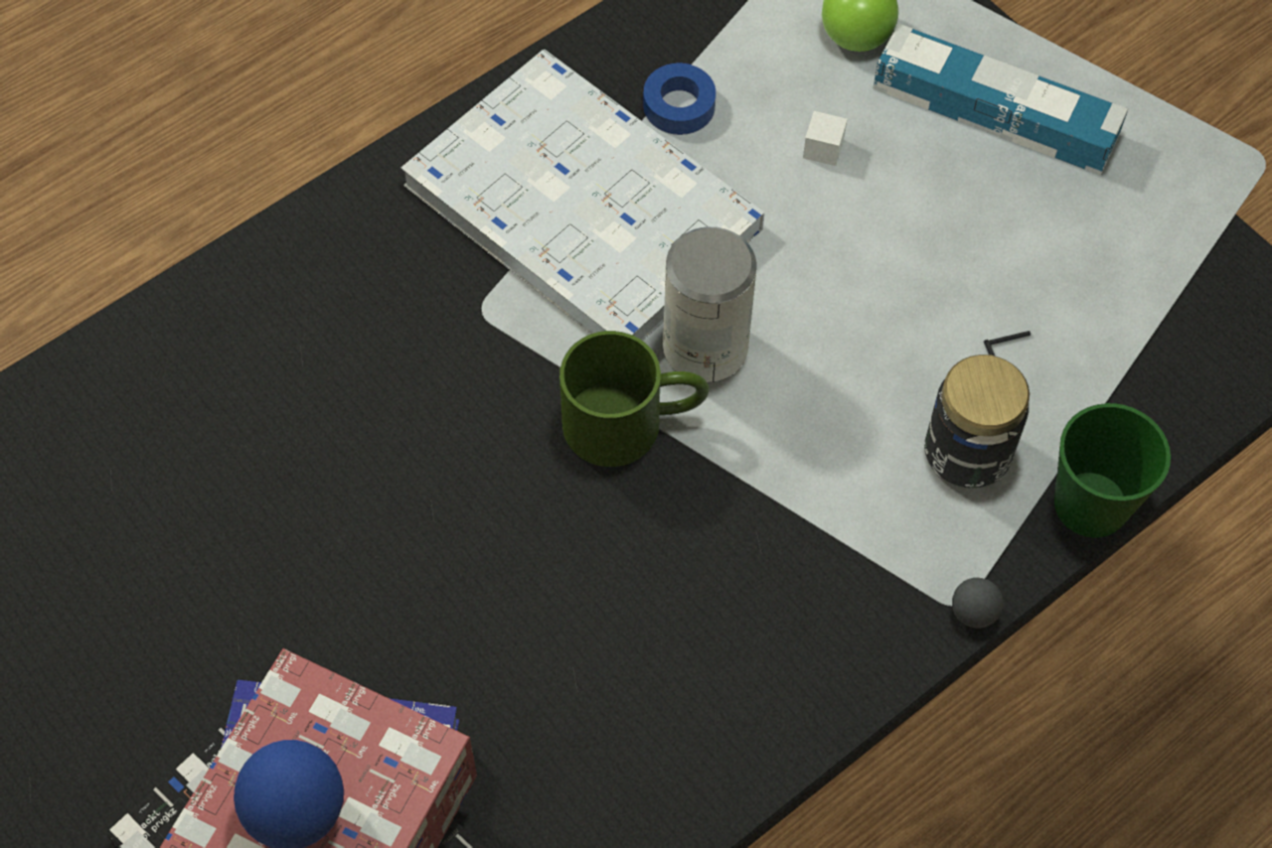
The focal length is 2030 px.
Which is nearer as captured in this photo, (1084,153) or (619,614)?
(619,614)

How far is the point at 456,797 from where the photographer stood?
1334 mm

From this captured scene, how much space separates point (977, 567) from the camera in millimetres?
1487

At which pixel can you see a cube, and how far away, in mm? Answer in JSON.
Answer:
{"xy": [825, 138], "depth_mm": 1640}

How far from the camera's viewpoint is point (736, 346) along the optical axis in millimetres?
1525

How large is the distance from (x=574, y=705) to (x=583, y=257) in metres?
0.36

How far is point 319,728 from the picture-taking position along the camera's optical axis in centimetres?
130.1

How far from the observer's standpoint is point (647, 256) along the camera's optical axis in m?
1.59

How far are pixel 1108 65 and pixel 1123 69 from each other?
0.02 m

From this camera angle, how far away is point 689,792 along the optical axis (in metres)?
1.41

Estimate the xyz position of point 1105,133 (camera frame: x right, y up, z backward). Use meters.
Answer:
(0.377, 0.234, -1.635)

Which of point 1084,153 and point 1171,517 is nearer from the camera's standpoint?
point 1084,153

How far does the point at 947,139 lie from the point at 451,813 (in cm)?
70.5

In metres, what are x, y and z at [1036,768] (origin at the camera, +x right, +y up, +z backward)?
(0.457, -0.392, -2.317)

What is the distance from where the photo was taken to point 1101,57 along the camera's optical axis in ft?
9.24

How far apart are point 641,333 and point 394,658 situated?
0.32 metres

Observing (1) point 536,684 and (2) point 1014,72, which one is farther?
(2) point 1014,72

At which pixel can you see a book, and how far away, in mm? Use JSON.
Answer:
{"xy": [574, 195], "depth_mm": 1616}

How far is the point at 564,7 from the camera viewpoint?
2854mm
